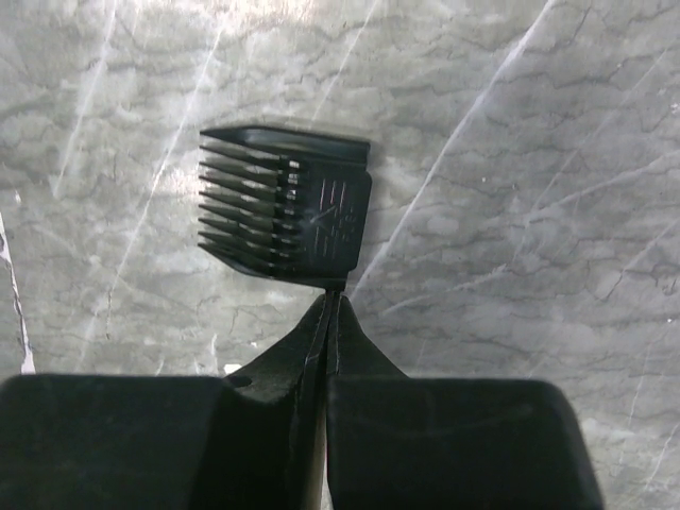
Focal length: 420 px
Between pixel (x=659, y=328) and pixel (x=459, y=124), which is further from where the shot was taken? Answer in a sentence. Checking pixel (x=459, y=124) against pixel (x=659, y=328), the farther from the camera turns out to be pixel (x=659, y=328).
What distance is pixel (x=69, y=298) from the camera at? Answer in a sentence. The z-distance from the camera to pixel (x=69, y=298) is 15.7 cm.
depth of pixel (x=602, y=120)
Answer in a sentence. Measured from the camera, pixel (x=602, y=120) is 12.1 cm away.
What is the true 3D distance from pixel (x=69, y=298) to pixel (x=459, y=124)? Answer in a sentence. Measured point to point, pixel (x=69, y=298) and pixel (x=459, y=124) are 15.3 cm apart.
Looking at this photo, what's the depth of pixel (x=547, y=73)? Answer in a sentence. From the viewpoint of this photo, pixel (x=547, y=73) is 11.7 cm away.
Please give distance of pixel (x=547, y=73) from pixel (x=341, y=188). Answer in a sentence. The actual distance between pixel (x=547, y=73) and pixel (x=341, y=188) is close to 6.7 cm.
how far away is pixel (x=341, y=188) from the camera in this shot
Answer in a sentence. Pixel (x=341, y=188) has a depth from the camera of 12.5 cm.
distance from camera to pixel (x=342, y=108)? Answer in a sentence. From the viewpoint of this photo, pixel (x=342, y=108) is 12.4 cm away.
